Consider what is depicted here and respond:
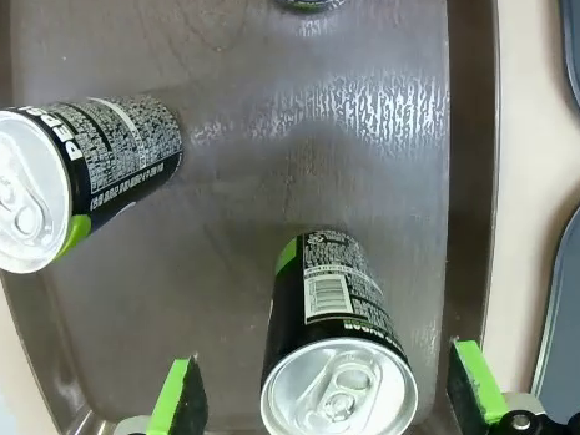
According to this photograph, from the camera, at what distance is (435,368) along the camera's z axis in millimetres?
268

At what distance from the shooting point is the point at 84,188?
0.128 meters

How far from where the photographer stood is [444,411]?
0.271 m

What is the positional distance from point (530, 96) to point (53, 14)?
27.0 centimetres

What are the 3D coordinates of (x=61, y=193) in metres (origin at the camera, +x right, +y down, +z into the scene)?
(-0.067, -0.007, 0.121)

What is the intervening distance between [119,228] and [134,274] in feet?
0.097

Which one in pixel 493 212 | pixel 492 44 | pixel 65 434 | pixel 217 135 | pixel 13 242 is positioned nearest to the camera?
pixel 13 242

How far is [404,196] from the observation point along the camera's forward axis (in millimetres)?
236

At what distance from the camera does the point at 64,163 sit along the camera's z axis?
0.394ft

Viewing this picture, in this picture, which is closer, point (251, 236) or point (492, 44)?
point (492, 44)

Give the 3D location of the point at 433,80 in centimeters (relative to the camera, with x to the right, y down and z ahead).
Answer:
(7.3, -7.1, 21.7)

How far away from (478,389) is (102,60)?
0.756ft

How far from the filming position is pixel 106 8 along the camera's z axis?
212mm

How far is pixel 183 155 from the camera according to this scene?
23.4 centimetres

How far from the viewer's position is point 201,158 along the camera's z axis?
23.4 centimetres

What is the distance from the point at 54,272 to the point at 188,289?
9.2cm

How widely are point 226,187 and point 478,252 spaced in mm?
140

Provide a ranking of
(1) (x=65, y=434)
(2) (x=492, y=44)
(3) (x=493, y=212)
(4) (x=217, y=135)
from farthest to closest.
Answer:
(1) (x=65, y=434) → (4) (x=217, y=135) → (3) (x=493, y=212) → (2) (x=492, y=44)

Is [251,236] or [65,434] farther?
[65,434]

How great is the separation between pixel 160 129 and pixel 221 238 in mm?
76

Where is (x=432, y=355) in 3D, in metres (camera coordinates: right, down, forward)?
(0.089, 0.088, 0.265)

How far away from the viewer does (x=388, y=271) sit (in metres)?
0.249

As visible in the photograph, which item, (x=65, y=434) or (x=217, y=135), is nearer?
(x=217, y=135)
